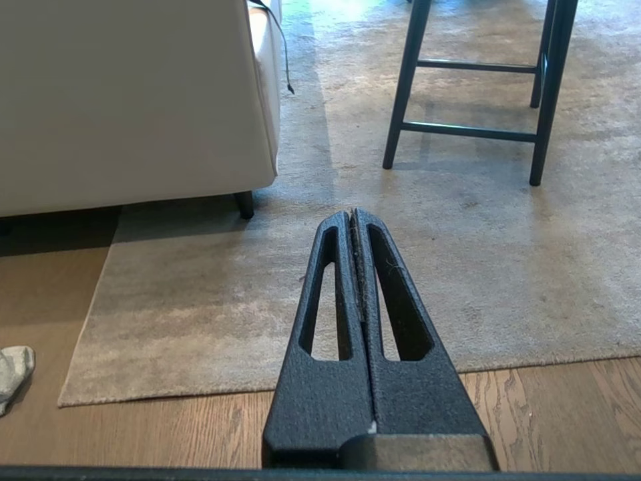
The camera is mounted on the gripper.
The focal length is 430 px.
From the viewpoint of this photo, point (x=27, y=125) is 0.778 meters away.
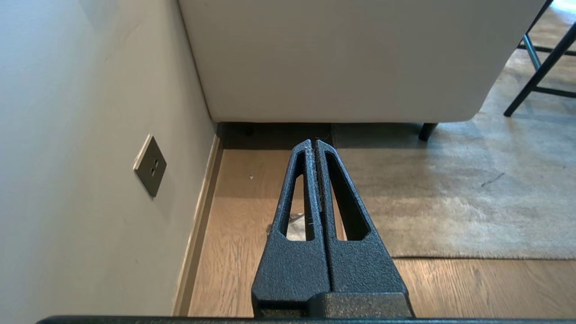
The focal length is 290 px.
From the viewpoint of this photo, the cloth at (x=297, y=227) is 0.762 meters away.
